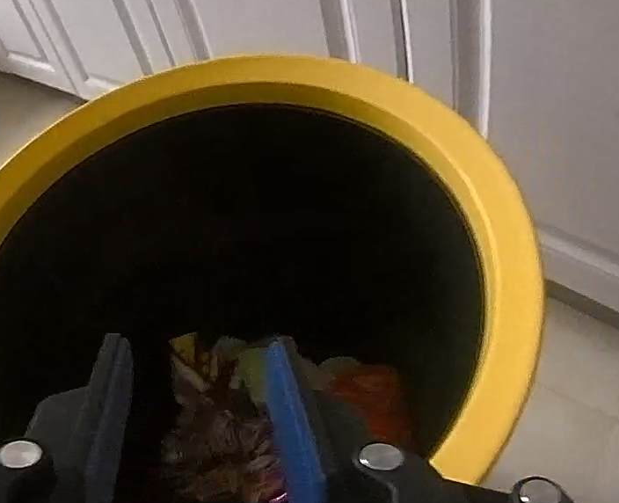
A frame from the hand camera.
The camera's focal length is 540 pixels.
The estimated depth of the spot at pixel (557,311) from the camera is 69 centimetres.
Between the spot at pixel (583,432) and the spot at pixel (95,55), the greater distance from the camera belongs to the spot at pixel (95,55).
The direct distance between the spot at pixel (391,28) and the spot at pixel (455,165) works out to 35 centimetres.
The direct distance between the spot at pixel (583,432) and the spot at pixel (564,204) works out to 28 centimetres.
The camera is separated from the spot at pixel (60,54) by 100 centimetres.
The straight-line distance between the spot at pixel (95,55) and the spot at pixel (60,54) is 14 centimetres.
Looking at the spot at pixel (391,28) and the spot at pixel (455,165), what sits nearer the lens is the spot at pixel (455,165).
